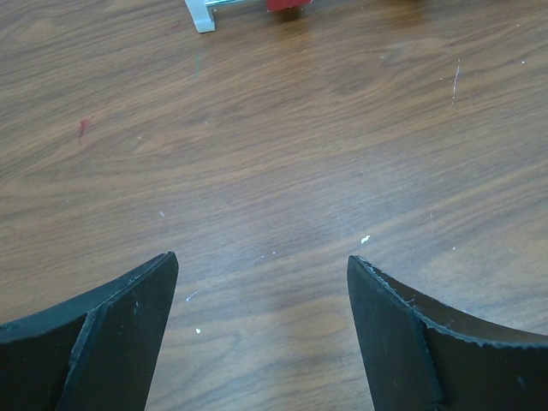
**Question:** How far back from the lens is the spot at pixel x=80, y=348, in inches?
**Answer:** The camera is separated from the spot at pixel x=80, y=348 by 3.0 inches.

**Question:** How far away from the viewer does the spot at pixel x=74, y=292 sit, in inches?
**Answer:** From the viewpoint of this photo, the spot at pixel x=74, y=292 is 11.1 inches away.

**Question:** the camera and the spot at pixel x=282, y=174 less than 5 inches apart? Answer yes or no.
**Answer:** no

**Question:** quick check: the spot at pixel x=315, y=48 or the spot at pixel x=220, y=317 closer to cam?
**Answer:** In the comparison between the spot at pixel x=315, y=48 and the spot at pixel x=220, y=317, the closer to the camera is the spot at pixel x=220, y=317.

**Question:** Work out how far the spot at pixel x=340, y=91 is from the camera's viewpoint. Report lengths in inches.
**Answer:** The spot at pixel x=340, y=91 appears at a camera distance of 11.8 inches.

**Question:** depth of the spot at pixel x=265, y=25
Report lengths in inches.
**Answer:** The z-distance from the camera to the spot at pixel x=265, y=25 is 12.8 inches.

